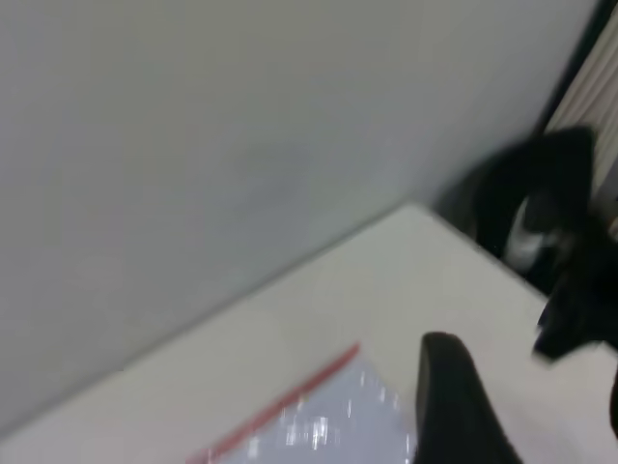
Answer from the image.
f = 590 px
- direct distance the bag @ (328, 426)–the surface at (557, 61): 33.6 in
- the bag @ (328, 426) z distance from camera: 32.2 in
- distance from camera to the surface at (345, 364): 35.0 in
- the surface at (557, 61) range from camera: 46.8 in
